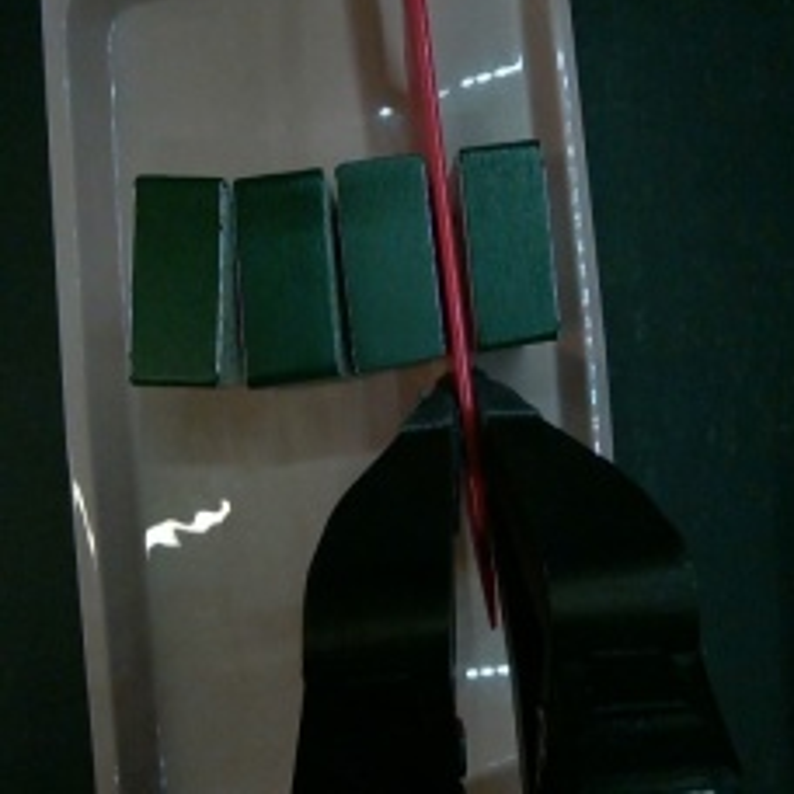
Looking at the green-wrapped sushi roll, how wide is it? 20 millimeters
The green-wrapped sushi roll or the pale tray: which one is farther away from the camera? The pale tray
